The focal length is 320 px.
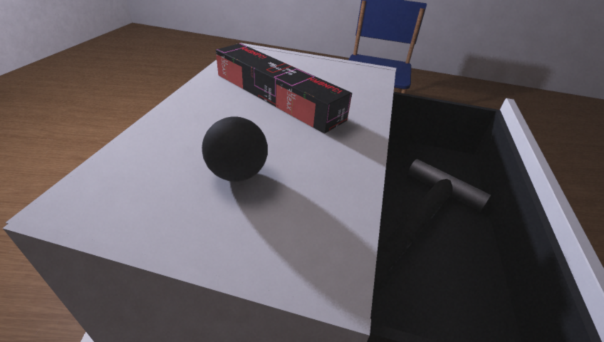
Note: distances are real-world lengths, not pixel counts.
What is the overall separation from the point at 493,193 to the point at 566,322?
212 mm

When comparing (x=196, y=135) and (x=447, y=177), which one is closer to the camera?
(x=196, y=135)

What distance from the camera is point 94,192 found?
0.897 ft

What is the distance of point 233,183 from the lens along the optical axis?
0.963 ft

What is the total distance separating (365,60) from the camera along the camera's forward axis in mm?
2320

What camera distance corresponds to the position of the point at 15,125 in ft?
7.30

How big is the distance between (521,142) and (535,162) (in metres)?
0.05

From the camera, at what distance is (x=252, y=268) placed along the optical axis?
0.23m

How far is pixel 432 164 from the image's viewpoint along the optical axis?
1.728 ft

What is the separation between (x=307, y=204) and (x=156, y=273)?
0.13 m

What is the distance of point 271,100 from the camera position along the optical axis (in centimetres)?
40.5

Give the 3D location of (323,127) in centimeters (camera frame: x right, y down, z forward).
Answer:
(2.4, -4.9, 36.0)

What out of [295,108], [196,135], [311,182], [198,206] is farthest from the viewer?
[295,108]

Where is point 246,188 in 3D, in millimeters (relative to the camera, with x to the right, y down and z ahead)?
(-50, 16, 289)

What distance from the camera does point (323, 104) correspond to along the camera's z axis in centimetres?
34.6

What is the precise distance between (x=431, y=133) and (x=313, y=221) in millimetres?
374

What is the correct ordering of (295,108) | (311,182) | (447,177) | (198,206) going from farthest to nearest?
(447,177) → (295,108) → (311,182) → (198,206)

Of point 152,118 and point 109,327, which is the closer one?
point 109,327

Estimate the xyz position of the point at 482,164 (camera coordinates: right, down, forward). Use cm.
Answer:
(28.4, -1.1, 51.1)

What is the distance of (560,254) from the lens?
29.6cm

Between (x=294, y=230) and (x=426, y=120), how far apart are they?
1.246 feet

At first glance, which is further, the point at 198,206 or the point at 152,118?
the point at 152,118

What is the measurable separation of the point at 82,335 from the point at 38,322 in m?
0.19
